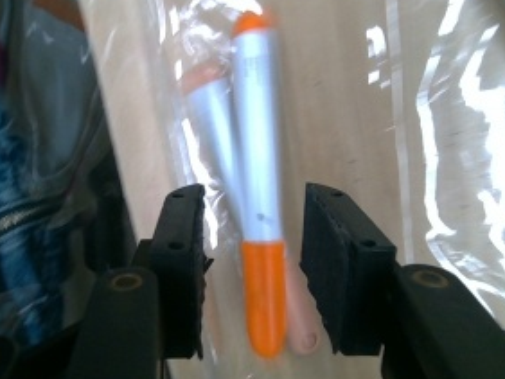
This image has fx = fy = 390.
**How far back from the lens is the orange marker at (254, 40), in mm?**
I'd estimate 161 mm.

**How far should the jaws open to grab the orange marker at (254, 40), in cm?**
The orange marker at (254, 40): about 1.7 cm.

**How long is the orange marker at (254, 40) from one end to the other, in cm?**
close to 15.0 cm

